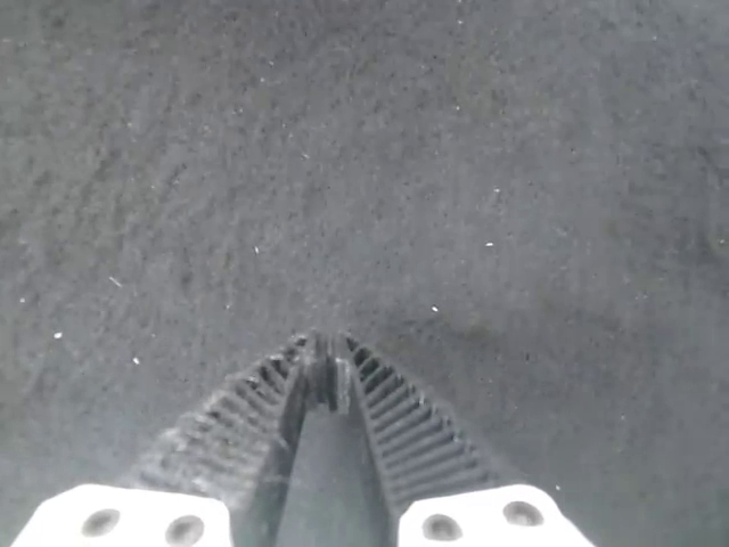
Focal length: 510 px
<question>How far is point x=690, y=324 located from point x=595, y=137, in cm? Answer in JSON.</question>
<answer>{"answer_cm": 6.2}</answer>
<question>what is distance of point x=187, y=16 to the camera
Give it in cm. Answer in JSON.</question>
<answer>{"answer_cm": 14.9}</answer>
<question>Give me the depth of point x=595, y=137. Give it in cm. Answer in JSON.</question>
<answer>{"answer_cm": 15.8}</answer>
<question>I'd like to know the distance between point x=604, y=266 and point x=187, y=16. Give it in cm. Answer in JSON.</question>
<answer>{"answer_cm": 14.2}</answer>
